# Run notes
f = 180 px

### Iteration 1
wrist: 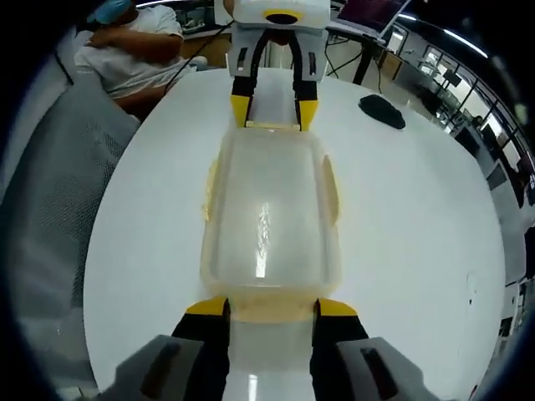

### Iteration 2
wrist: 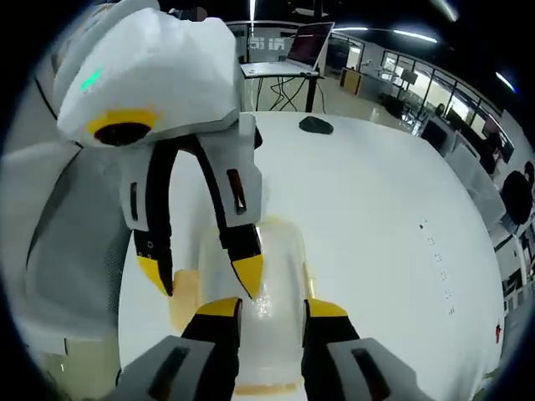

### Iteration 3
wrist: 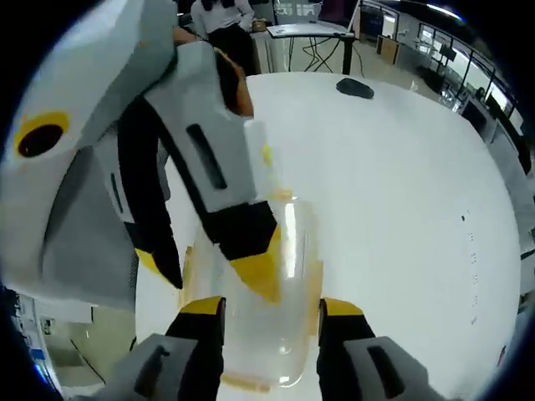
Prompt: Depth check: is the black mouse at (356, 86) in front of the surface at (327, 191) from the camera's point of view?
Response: Nope.

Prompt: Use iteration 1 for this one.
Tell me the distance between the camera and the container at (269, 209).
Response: 16.1 centimeters.

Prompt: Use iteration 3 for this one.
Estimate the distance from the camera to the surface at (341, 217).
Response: 21.7 centimeters.

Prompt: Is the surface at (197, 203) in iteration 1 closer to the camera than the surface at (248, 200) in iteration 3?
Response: Nope.

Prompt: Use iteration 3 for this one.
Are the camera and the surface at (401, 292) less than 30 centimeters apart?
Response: Yep.

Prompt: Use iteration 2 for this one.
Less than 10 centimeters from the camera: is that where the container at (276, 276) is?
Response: Nope.

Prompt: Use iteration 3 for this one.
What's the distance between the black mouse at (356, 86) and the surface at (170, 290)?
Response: 57.6 centimeters.

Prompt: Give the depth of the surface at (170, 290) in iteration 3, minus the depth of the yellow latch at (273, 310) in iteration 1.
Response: 8.2 centimeters.

